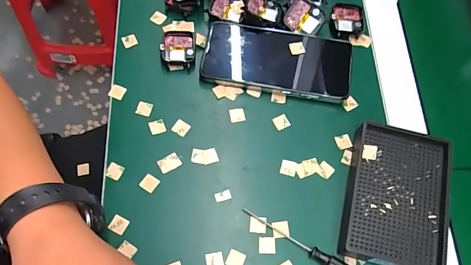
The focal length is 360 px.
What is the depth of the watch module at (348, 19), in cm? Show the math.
Edge pixels: (346, 3), (346, 39)
Physical size parallel to the image plane ~ 4.2 cm
Apparent size = 39 - 3 = 36 px
Distance = focal length * physical size / apparent size = 360 * 4.2 / 36 = 42.0 cm
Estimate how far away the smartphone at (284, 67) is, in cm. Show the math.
Edge pixels: (204, 50), (350, 74)
Physical size parallel to the image plane ~ 16.5 cm
Apparent size = sqrt((350 - 204)**2 + (74 - 50)**2) = 148 px
Distance = focal length * physical size / apparent size = 360 * 16.5 / 148 = 40.1 cm
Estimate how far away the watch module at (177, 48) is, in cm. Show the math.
Edge pixels: (177, 31), (177, 70)
Physical size parallel to the image plane ~ 4.4 cm
Apparent size = 70 - 31 = 39 px
Distance = focal length * physical size / apparent size = 360 * 4.4 / 39 = 40.6 cm
